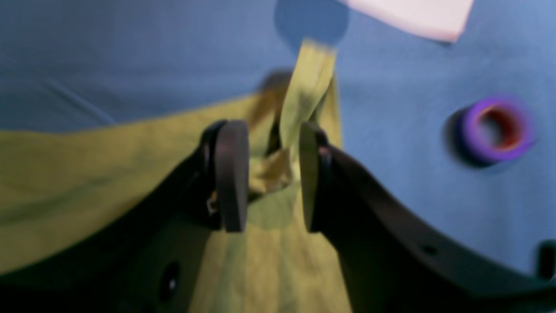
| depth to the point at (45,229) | 0.18 metres |
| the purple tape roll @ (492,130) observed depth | 0.21 metres |
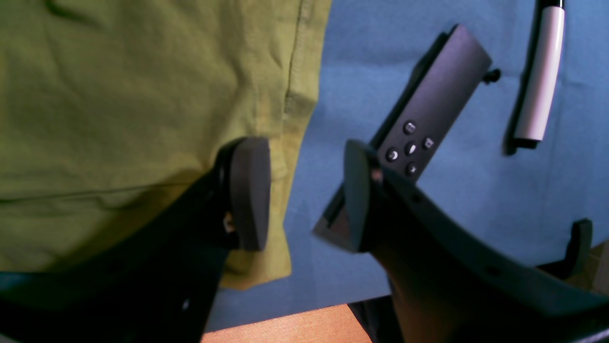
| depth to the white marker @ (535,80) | 0.19 metres |
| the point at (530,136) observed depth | 0.19 metres |
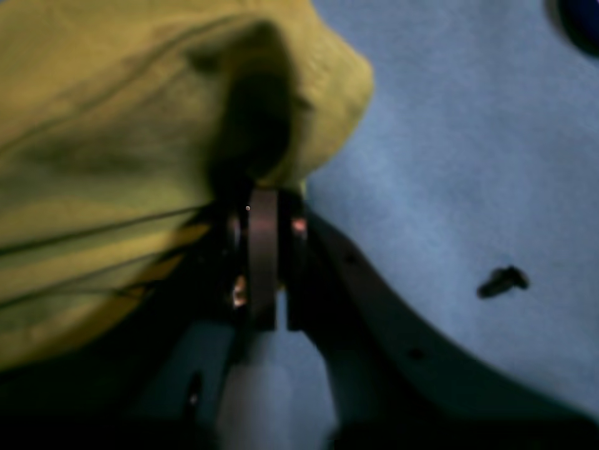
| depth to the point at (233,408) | 0.11 metres |
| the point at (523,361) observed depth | 0.13 metres |
